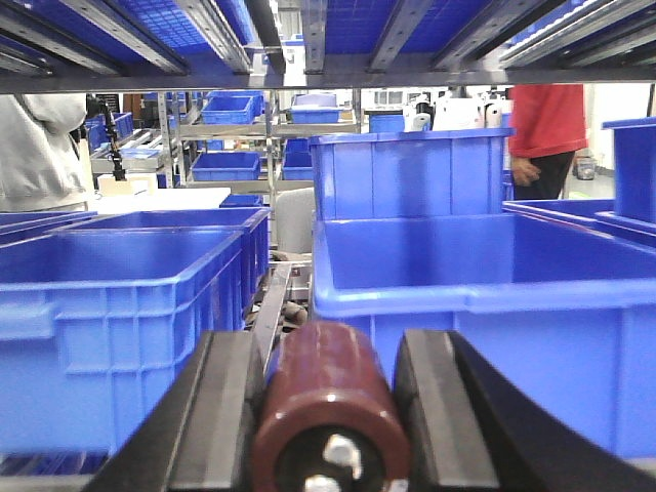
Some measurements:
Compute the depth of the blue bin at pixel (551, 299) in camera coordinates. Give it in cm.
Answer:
39.0 cm
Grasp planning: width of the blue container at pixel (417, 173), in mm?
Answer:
136 mm
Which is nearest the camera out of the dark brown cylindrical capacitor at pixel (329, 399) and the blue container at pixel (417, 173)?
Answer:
The dark brown cylindrical capacitor
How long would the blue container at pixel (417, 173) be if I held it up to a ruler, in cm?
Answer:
29.9 cm
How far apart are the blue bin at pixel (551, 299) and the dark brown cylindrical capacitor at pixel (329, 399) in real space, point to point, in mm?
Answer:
346 mm
